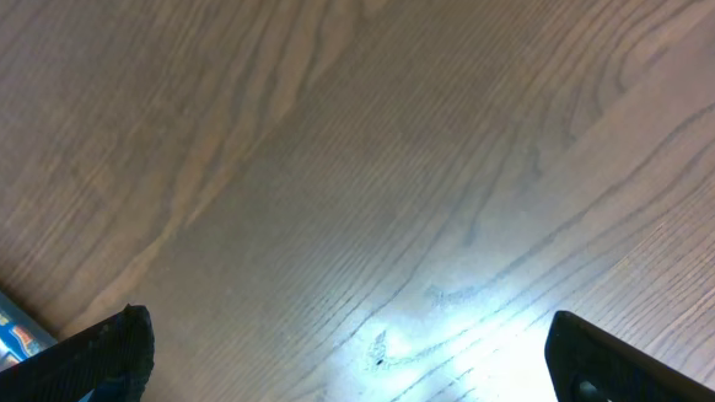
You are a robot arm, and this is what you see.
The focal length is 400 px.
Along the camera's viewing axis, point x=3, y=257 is 34.0 cm out.
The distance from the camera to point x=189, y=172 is 32.3 cm.
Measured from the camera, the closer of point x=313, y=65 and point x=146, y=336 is point x=146, y=336.
